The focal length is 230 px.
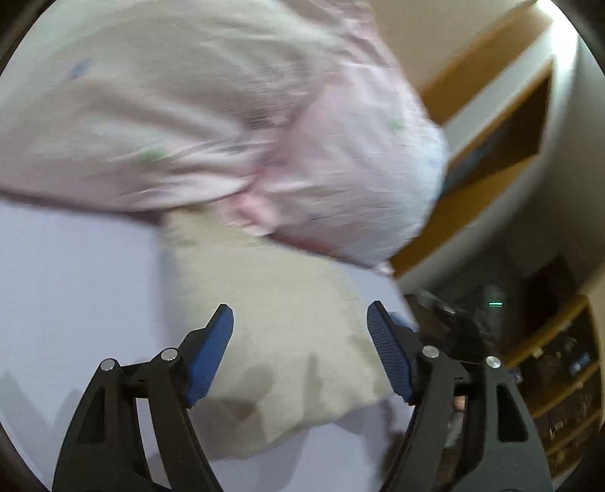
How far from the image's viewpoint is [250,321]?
226 millimetres

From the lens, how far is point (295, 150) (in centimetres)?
27.9

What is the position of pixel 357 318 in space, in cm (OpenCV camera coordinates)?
(9.5, 11.6, 36.9)

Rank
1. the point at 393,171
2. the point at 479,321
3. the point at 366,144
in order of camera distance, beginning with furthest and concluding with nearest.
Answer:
the point at 393,171
the point at 366,144
the point at 479,321

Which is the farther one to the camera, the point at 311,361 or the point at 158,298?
the point at 311,361

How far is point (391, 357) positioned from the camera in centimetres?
8.2

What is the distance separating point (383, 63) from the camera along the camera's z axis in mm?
255

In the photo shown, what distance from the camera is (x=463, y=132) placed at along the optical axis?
0.56 meters

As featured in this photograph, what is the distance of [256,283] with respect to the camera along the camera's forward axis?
265 millimetres

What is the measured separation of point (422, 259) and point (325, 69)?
1.81 metres

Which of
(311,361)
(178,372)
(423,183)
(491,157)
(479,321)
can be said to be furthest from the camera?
(491,157)

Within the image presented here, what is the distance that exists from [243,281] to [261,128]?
16.8cm

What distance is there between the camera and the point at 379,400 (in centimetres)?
26.6

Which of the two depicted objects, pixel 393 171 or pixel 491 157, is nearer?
pixel 393 171

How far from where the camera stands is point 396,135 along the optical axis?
0.30 m

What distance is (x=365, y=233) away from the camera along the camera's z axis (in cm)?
40.1

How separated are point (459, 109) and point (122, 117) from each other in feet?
2.39

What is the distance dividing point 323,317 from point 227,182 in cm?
20.9

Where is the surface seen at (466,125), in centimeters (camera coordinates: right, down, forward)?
(53.8, -40.1, 53.6)

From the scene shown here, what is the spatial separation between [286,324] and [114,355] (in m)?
0.18

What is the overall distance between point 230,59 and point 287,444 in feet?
1.10

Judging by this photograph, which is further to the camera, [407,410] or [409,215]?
[409,215]

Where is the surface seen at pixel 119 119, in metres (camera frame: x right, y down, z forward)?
(-0.137, -0.098, 0.116)
